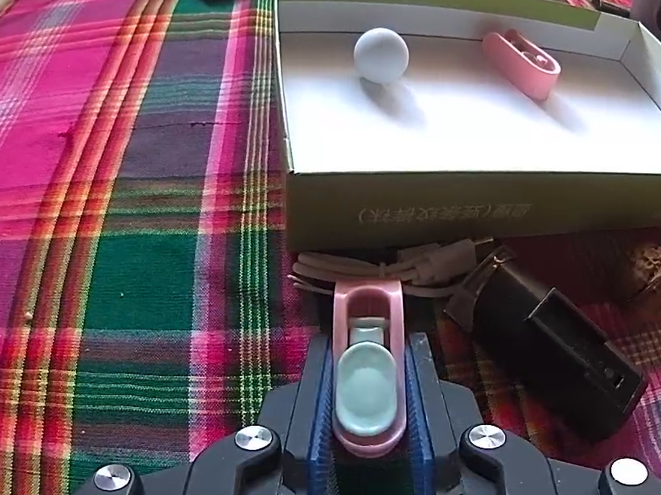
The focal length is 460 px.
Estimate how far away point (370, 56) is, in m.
0.200
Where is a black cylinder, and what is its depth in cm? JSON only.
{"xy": [551, 359], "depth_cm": 11.9}
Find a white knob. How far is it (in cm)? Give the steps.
Location: (380, 56)
Edge pixels: (353, 57), (409, 57)
Apparent size = 409 - 353 = 56 px
True size ≈ 2.5 cm
Depth = focal length · true size / apparent size = 460 · 2.5 / 56 = 20.5 cm
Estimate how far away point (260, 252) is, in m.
0.151
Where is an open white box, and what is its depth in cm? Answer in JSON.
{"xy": [487, 189], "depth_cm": 14.0}
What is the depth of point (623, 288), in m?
0.147
